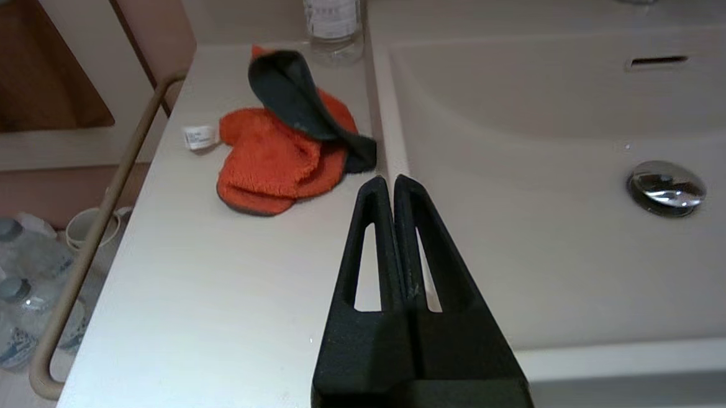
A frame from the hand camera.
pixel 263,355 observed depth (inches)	10.6
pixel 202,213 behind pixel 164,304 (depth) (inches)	2.2
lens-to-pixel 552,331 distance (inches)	12.7
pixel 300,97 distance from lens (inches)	14.6
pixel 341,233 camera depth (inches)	13.1
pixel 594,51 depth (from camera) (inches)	17.1
